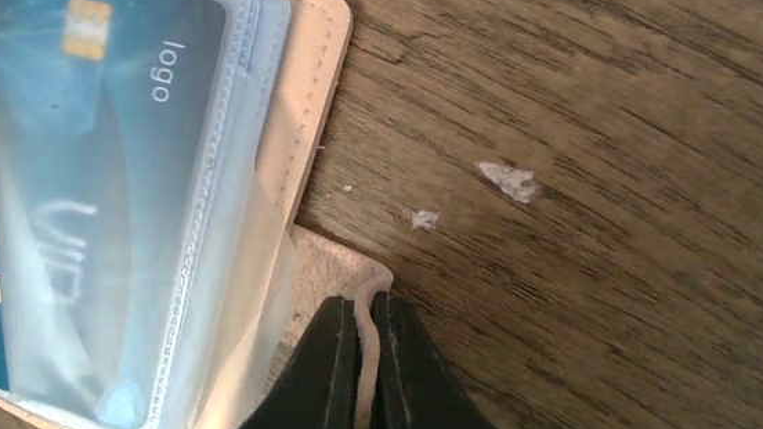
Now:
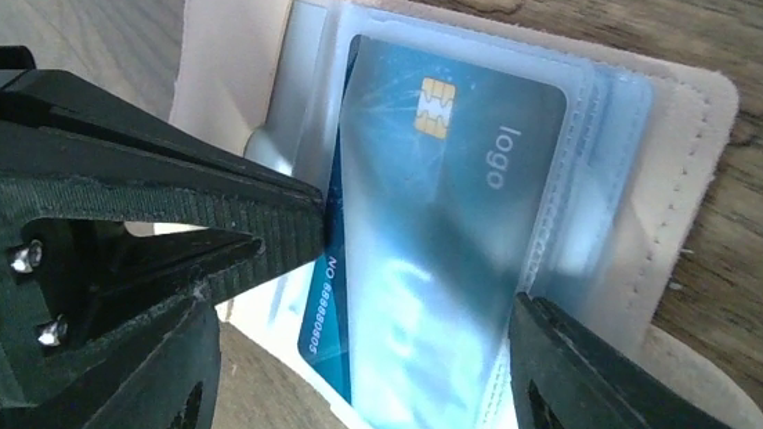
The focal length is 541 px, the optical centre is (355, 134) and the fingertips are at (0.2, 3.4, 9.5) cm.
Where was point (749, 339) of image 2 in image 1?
[398, 224]
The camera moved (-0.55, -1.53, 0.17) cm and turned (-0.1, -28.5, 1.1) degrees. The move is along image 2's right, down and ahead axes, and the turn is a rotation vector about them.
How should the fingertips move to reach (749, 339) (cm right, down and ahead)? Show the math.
In image 1: (398, 224)
Lens distortion: small
Without the rotation = (398, 224) rotated by (0.1, 28.5, -1.1) degrees = (709, 236)
Shift in y = 236 − 339 = -103 px
Pixels from centre = 236 − 134 = 102 px
Depth = (focal length × move down − pixels from centre × move ahead) / shift = (541 × (-1.53) − 102 × 0.17) / (-103) = (-827.73 − 17.34) / (-103) = -845.07 / (-103) = 8.2 cm
Right of the camera ≈ 6.1 cm
Down from the camera ≈ 3.2 cm
From the fingertips = (right, down, depth) − fingertips = (6.1, 3.2, 8.2) − (0.2, 3.4, 9.5) = (5.9, -0.2, -1.3) cm
Between the fingers? no
